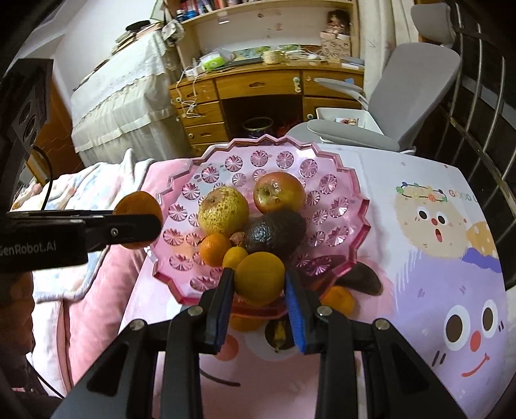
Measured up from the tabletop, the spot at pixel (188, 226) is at 3.1 cm.
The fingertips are 10.8 cm off the tabletop.
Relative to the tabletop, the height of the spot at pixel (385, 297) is 0.0 cm.
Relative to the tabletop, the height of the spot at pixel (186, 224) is 3.3 cm.
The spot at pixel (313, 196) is 2.7 cm above the tabletop.
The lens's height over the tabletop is 23.2 cm.
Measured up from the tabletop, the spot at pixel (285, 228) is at 5.1 cm.
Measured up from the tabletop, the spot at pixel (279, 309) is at 6.9 cm.
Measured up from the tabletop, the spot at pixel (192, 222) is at 2.8 cm.
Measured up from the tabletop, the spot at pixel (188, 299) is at 7.0 cm.
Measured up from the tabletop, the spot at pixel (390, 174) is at 0.0 cm.
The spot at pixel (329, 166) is 5.9 cm above the tabletop.
